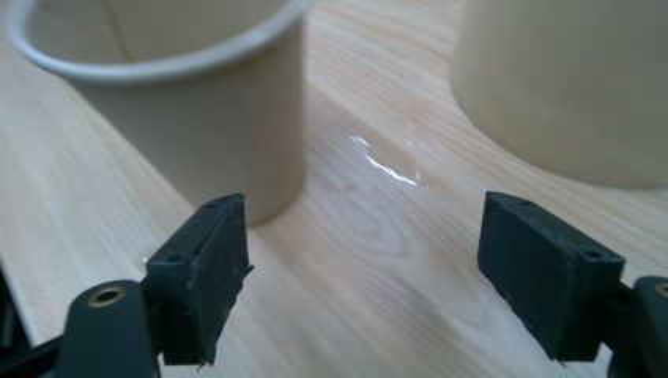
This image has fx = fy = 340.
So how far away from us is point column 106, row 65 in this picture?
approx. 4.3 inches
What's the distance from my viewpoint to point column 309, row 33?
approx. 8.6 inches
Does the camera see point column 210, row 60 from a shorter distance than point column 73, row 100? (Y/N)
Y
